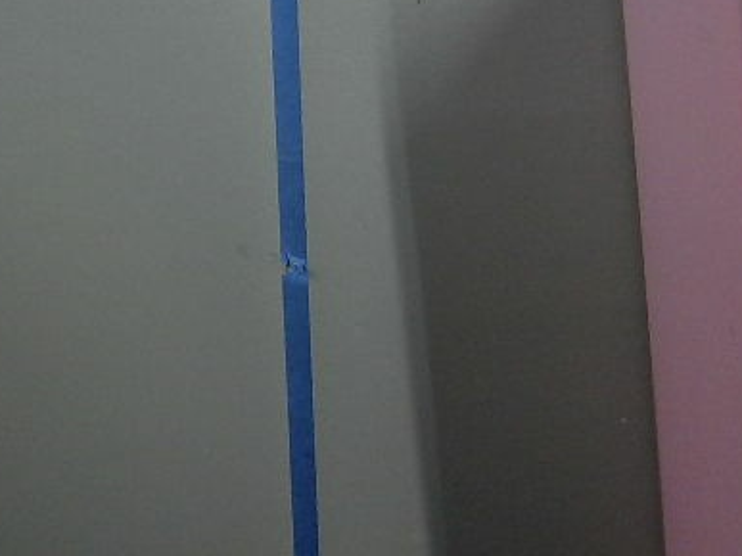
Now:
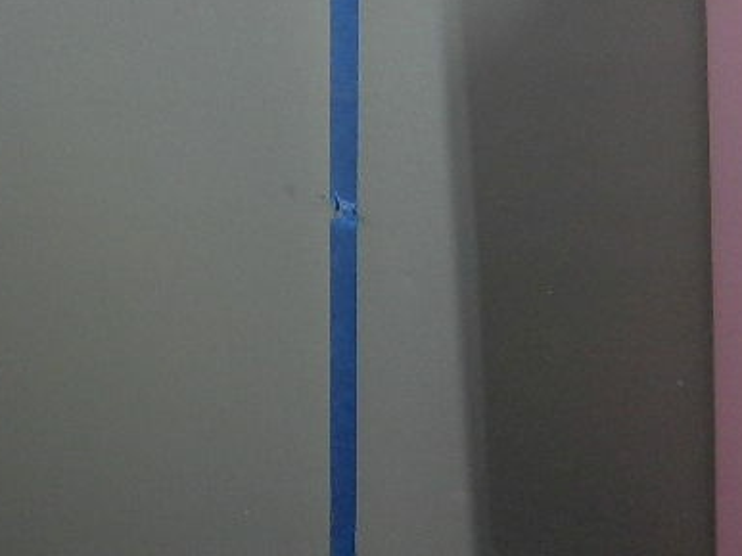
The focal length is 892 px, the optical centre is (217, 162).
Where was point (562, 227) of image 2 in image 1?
[503, 276]
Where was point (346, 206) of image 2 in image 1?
[296, 262]
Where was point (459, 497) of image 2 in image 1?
[417, 539]
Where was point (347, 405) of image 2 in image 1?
[306, 453]
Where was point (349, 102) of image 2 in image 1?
[295, 164]
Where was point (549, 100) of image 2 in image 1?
[484, 156]
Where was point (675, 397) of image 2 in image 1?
[620, 436]
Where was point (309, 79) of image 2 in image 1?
[256, 144]
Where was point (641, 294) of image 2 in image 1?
[582, 337]
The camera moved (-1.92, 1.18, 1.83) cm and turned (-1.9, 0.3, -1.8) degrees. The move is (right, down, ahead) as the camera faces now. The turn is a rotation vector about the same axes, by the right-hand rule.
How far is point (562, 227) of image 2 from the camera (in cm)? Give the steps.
Match in image 1: (503, 276)
Lens distortion: small
Without the rotation = (503, 276) rotated by (1.9, -0.3, 1.8) degrees = (494, 255)
Parallax in x = 494 − 562 = -68 px
Pixels from centre = 494 − 217 = 277 px
Depth = (focal length × move right − pixels from centre × move ahead) ÷ parallax = (892 × (-1.92) − 277 × 1.83) ÷ (-68) = (-1712.64 − 506.91) ÷ (-68) = -2219.55 ÷ (-68) = 32.6 cm
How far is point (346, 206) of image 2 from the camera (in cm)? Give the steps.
Match in image 1: (296, 262)
Lens distortion: small
Without the rotation = (296, 262) rotated by (1.9, -0.3, 1.8) degrees = (288, 234)
Parallax in x = 288 − 346 = -58 px
Pixels from centre = 288 − 217 = 71 px
Depth = (focal length × move right − pixels from centre × move ahead) ÷ parallax = (892 × (-1.92) − 71 × 1.83) ÷ (-58) = (-1712.64 − 129.93) ÷ (-58) = -1842.57 ÷ (-58) = 31.8 cm
